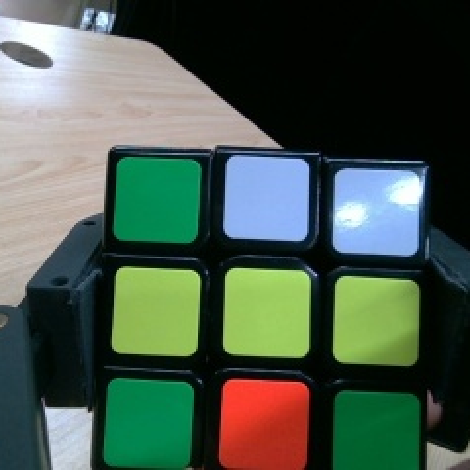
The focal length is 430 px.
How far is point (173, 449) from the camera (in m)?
0.079
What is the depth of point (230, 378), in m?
0.079
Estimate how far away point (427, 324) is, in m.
0.079
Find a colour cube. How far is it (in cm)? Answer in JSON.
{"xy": [261, 312], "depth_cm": 8.0}
